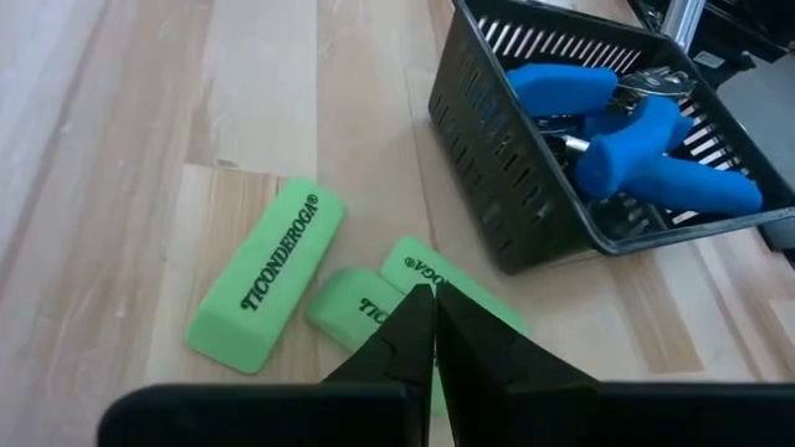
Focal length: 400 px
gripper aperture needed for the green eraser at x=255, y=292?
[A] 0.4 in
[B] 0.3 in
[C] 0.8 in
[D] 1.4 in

C

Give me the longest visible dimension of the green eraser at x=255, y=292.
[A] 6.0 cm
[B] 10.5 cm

A

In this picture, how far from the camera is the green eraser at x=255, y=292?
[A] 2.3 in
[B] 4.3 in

B

